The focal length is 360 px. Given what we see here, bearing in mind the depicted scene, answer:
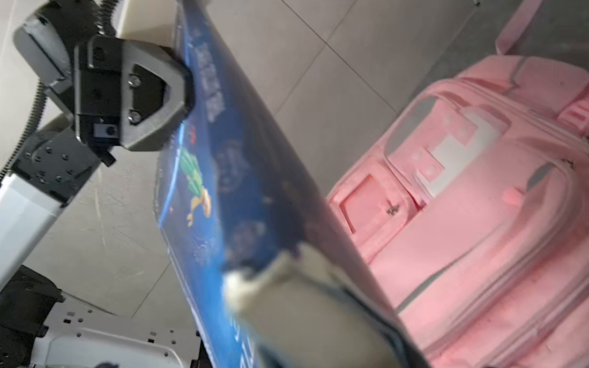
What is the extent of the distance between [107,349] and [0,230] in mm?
196

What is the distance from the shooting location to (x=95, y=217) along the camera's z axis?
752mm

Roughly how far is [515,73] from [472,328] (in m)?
0.30

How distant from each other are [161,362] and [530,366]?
42.5 centimetres

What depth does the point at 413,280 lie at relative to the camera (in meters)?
0.37

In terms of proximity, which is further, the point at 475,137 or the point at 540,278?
the point at 475,137

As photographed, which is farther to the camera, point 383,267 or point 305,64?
point 305,64

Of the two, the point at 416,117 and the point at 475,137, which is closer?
the point at 475,137

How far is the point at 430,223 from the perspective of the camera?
0.40 meters

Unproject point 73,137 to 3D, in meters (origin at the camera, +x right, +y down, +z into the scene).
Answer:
(-0.189, -0.037, 0.311)

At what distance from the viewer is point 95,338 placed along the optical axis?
464 millimetres

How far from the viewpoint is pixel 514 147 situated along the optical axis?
0.35 m

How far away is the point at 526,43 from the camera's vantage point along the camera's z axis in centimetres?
51.7

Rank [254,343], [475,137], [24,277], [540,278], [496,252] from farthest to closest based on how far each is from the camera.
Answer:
1. [24,277]
2. [475,137]
3. [496,252]
4. [540,278]
5. [254,343]

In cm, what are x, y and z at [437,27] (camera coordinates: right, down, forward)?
(30.1, -31.0, 74.9)

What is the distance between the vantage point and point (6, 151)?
0.67 meters

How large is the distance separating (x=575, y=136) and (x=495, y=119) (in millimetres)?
87

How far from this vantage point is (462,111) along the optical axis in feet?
1.47

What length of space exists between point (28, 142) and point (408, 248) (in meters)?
0.38

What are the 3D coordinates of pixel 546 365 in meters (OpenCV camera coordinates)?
(0.167, 0.112, 0.239)

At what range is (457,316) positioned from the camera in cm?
30.2

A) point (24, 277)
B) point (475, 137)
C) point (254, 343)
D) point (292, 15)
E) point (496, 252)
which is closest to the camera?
point (254, 343)

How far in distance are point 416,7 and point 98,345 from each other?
0.78 m
